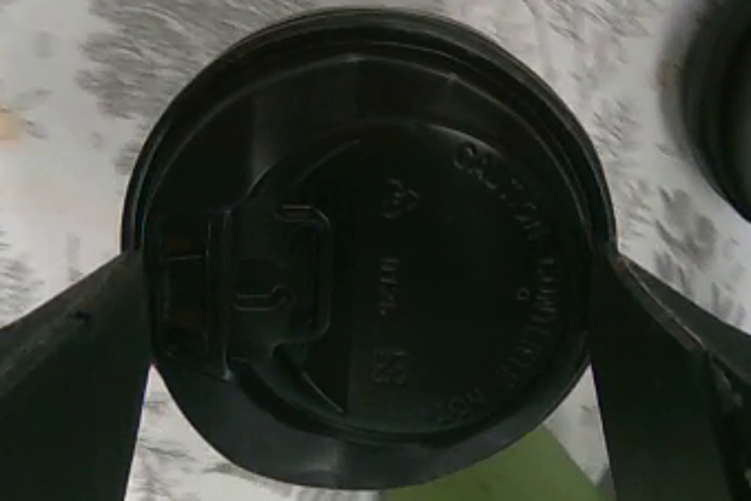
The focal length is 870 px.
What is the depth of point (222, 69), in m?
0.14
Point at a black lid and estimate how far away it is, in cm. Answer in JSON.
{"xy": [368, 213], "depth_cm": 14.4}
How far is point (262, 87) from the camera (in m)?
0.14
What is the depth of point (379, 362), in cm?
15.2
